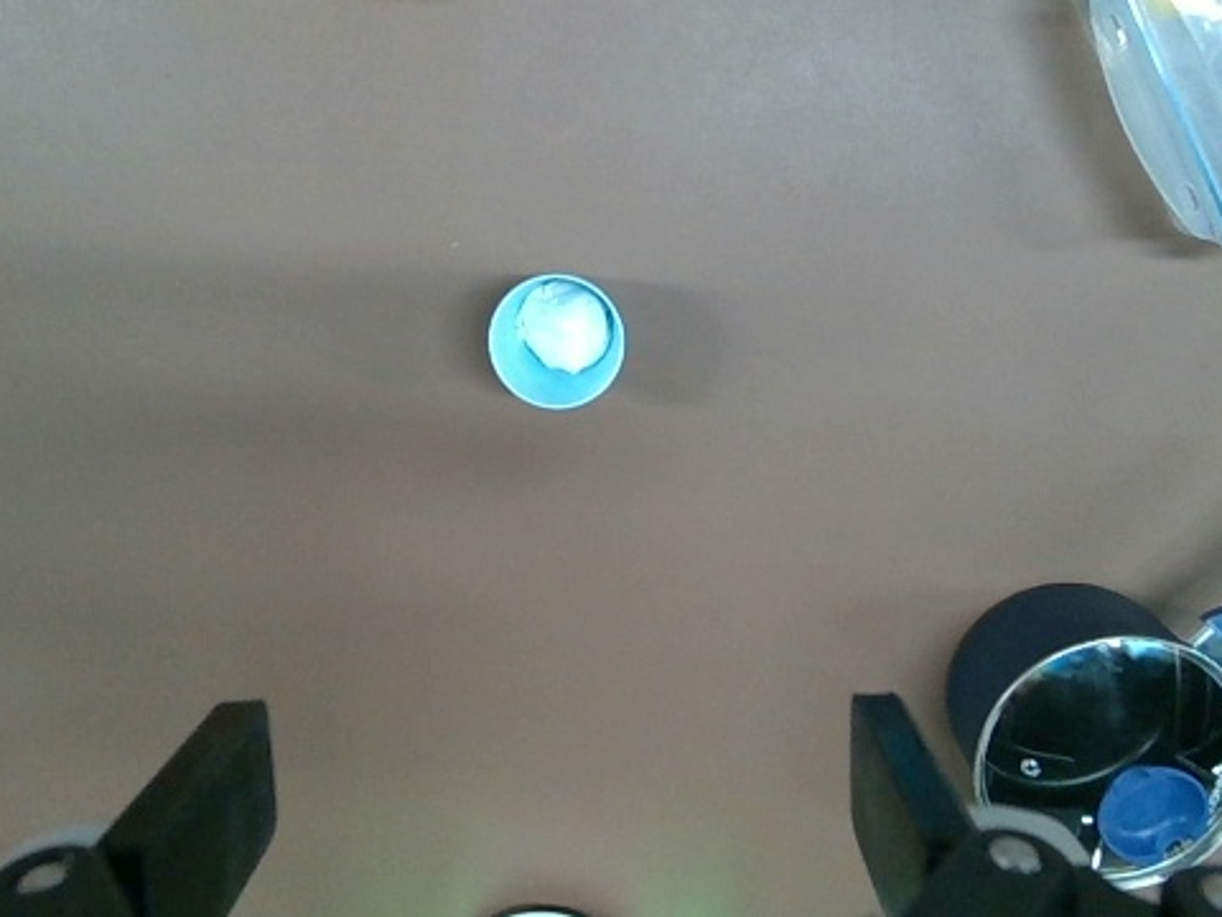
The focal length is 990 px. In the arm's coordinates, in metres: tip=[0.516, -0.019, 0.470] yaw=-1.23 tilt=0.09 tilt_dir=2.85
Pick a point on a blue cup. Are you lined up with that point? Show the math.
Blue cup: pixel (568, 383)
Spot straight below the gripper: (645, 303)
Offset right in the image ≈ -0.046 m
Offset up in the image ≈ -0.042 m
Image right, in the arm's axes = (cos(yaw), sin(yaw)) = (cos(-1.23), sin(-1.23)) = (0.334, -0.942)
Image up, in the arm's axes = (-sin(yaw), cos(yaw)) = (0.942, 0.334)
Move = offset right × image right + offset up × image up = -0.046 × (0.334, -0.942) + (-0.042) × (0.942, 0.334) = (-0.055, 0.029) m
Goal = tip + move = (0.516, -0.019) + (-0.055, 0.029) = (0.461, 0.010) m
Distance to move = √((-0.055)² + 0.029²) = 0.062 m
Lined up (within 0.02 m)? 0.062 ≥ 0.02, so no
